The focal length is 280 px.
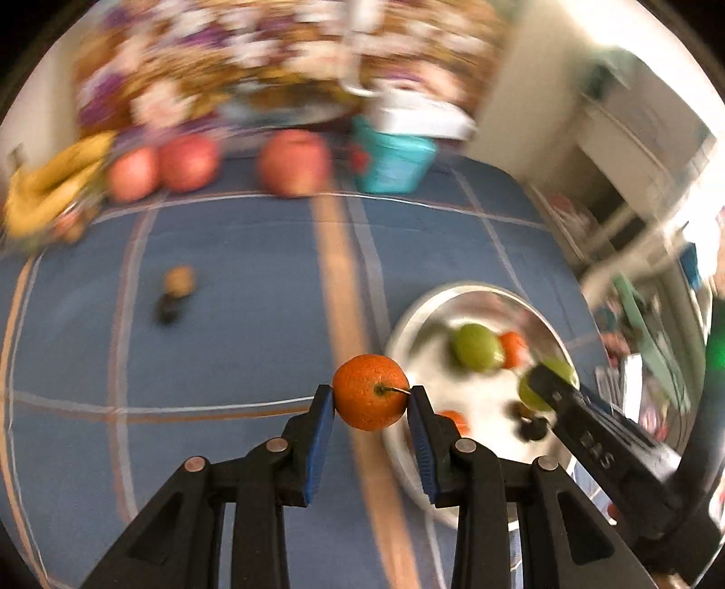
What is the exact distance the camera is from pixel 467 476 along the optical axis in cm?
6.7

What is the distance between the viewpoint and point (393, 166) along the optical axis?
0.951ft

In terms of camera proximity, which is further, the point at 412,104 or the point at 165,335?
the point at 412,104

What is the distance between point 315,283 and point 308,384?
8.9 cm

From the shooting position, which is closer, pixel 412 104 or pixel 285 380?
pixel 285 380

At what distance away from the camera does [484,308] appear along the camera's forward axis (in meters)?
0.270

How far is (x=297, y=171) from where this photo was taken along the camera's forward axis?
250 millimetres

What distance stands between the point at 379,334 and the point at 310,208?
15.7 centimetres

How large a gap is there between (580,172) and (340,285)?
2.197 ft

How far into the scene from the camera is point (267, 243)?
0.249 metres

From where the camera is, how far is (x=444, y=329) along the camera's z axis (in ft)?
0.844

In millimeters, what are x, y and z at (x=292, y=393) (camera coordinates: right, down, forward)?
(-57, 58, 202)

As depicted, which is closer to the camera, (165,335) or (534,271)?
(165,335)

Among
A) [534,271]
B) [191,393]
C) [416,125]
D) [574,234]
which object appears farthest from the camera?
[574,234]

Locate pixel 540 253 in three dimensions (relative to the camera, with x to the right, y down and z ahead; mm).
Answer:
(284, -104, 382)

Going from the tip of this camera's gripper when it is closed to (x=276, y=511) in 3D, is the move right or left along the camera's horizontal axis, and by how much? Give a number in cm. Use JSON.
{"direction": "left", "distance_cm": 2.1}

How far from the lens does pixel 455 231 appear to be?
0.333m

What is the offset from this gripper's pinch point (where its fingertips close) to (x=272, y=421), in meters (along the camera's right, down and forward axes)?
(-0.070, 0.042, 0.059)

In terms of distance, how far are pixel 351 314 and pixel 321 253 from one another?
0.067m

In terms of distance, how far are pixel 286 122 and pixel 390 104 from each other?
143 mm

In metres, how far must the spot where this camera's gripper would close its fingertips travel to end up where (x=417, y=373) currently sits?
0.116

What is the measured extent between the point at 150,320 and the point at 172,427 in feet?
0.313

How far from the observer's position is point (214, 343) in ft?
0.657

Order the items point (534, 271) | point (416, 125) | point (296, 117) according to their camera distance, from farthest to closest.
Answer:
point (534, 271)
point (296, 117)
point (416, 125)

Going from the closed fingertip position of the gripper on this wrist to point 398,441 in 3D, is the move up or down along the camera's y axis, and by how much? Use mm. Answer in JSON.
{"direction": "down", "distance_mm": 50}

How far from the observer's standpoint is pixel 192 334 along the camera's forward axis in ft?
0.648

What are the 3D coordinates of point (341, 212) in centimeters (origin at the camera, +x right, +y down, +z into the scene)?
(-2.7, -11.6, 29.0)
